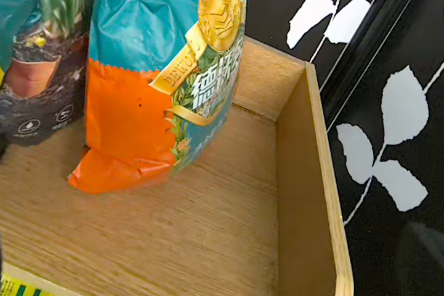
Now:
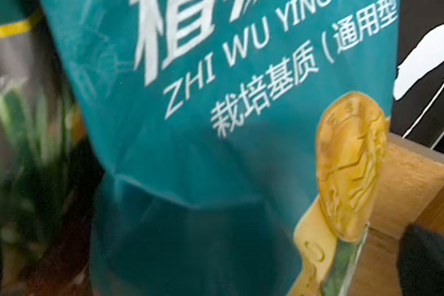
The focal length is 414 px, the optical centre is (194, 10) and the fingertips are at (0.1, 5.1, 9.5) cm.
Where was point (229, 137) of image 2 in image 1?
out of view
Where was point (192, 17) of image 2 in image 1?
out of view
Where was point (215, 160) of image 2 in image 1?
out of view
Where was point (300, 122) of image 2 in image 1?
out of view
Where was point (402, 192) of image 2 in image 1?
[275, 85]
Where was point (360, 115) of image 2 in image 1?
out of view
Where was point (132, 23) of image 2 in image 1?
out of view
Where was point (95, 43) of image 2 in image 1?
out of view
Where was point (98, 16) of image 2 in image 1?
out of view
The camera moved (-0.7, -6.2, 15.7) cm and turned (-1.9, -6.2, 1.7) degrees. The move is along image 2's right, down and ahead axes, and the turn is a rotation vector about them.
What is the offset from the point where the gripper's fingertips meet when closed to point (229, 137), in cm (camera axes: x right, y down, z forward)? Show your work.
In image 1: out of view, so can't triangulate
Estimated depth ≈ 12.4 cm
Right of the camera ≈ 1.1 cm
Down from the camera ≈ 3.5 cm
Offset = (right, down, depth) − fingertips = (1.1, 3.5, 12.4) − (0.1, 5.1, 9.5) = (1.0, -1.6, 2.9) cm
Between the fingers? no
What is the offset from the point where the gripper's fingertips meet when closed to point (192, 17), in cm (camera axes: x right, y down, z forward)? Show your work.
In image 1: out of view, so can't triangulate
Estimated depth ≈ 10.0 cm
Right of the camera = (x − centre x) × depth ÷ focal length = (192 − 194) × 10.0 ÷ 414 = 0.0 cm
Down from the camera = (y − centre y) × depth ÷ focal length = (17 − 10) × 10.0 ÷ 414 = 0.2 cm
Offset = (right, down, depth) − fingertips = (0.0, 0.2, 10.0) − (0.1, 5.1, 9.5) = (-0.1, -4.9, 0.5) cm
Between the fingers? no
